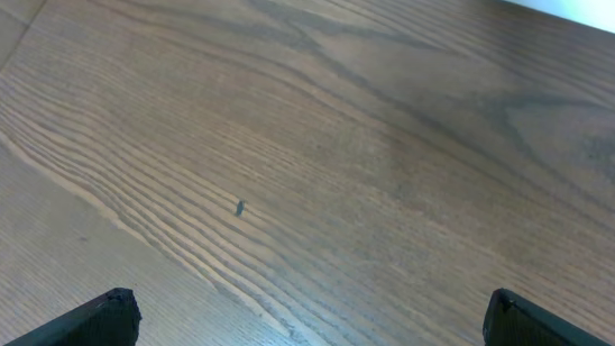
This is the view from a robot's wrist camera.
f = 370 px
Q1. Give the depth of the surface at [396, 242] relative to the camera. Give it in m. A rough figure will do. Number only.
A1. 0.31

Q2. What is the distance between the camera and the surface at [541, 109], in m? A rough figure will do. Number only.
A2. 0.31

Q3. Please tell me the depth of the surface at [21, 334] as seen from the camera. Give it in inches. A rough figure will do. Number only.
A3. 14

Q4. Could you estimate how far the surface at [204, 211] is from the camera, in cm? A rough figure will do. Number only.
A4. 35

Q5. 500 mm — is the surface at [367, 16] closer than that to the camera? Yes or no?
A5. Yes

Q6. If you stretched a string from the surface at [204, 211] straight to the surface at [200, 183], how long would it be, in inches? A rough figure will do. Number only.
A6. 1

